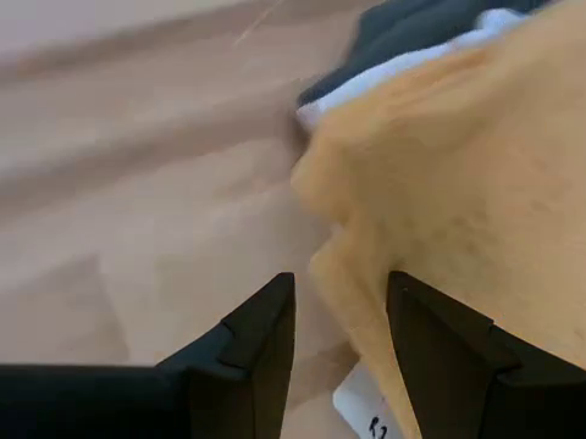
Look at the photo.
Q: Please determine how far apart the surface at (159,120) and the surface at (120,350) are. No need to be exact.
A: 95 mm
Q: How far is the surface at (47,338) from where the picture was taken? No need to be exact.
A: 147 mm
Q: From the camera, how far is the surface at (159,120)? No need to be exact.
A: 169 mm
Q: what depth is the surface at (336,332) at
No need to be exact.
A: 170 mm
Q: The surface at (300,357) — depth? No need to be exact.
A: 165 mm
Q: how far away is the surface at (300,357) from the surface at (120,124)
No need to be exact.
A: 124 mm
